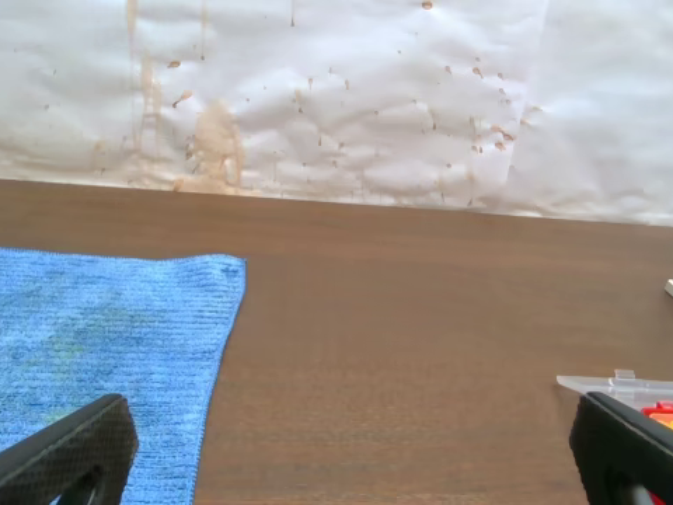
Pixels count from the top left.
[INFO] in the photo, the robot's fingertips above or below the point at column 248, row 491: above
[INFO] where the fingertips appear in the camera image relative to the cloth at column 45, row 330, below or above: below
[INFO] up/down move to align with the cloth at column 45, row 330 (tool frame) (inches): 5.1 down
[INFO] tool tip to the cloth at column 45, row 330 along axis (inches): 7.6
